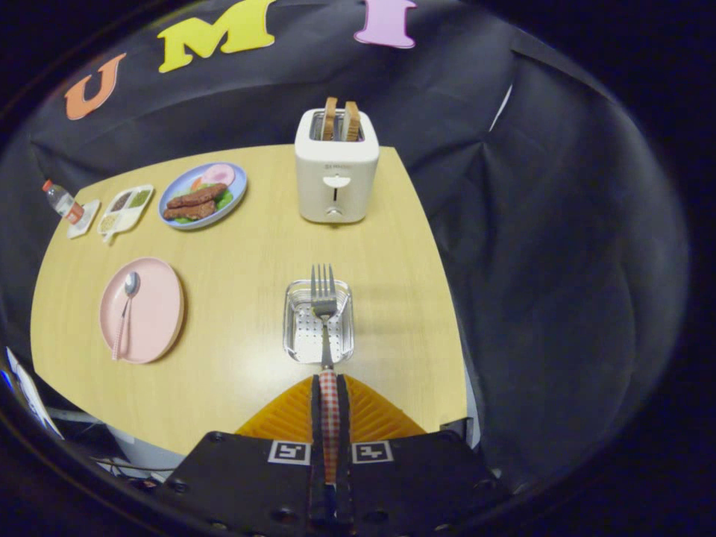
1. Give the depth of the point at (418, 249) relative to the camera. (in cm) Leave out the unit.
44.2
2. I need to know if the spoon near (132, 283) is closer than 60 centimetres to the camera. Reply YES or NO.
YES
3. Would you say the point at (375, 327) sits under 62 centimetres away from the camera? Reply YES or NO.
YES
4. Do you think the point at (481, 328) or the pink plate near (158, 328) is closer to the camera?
pink plate near (158, 328)
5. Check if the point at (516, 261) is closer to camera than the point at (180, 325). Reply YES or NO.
NO
